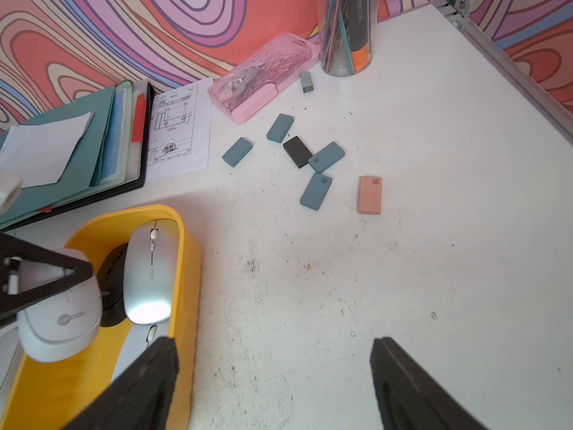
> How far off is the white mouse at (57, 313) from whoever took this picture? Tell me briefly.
Maybe 0.226 m.
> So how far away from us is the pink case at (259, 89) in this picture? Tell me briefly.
Roughly 0.416 m from the viewpoint.
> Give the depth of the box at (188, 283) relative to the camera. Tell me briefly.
0.257 m from the camera.
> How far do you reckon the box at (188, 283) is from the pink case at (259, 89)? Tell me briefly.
About 0.322 m.
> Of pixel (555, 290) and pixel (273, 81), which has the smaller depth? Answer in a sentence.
Pixel (555, 290) is nearer.
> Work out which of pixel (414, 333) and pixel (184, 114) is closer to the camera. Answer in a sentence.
Pixel (414, 333) is closest.
